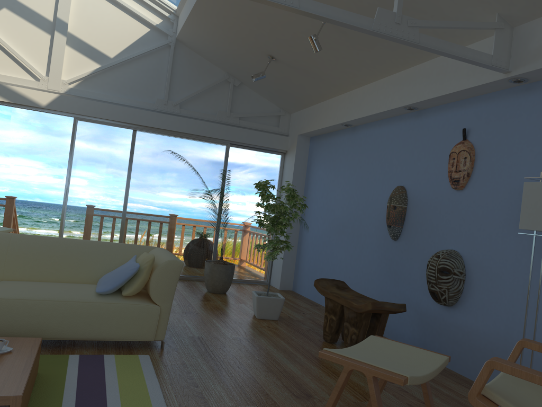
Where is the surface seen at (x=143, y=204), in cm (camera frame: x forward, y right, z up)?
(628, -170, -1)

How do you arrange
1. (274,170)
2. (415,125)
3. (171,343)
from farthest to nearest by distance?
(274,170)
(415,125)
(171,343)

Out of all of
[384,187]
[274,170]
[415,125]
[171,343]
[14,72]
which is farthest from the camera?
[274,170]

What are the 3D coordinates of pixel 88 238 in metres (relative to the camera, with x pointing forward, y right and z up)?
(6.05, -2.36, -0.45)

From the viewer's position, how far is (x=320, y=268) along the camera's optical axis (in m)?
5.96

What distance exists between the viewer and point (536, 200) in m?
2.90

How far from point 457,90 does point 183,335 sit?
9.63 feet

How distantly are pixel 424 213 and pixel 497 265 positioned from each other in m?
0.93

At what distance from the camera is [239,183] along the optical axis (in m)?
6.80

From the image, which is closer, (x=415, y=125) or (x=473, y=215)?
(x=473, y=215)

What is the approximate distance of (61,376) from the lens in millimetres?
2628

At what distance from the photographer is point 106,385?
8.47 ft

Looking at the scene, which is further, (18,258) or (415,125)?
(415,125)

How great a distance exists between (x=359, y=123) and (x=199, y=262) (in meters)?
2.92

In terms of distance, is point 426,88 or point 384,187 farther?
point 384,187

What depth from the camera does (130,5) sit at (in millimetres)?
6185

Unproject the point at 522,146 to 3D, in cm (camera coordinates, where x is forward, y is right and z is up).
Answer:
(334, 179, 41)

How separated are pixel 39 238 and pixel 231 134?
11.1ft

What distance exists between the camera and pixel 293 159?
6690mm

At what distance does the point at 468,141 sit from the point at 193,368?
9.01ft

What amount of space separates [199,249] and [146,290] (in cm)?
300

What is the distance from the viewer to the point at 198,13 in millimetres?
5363

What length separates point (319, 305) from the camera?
5.78 meters
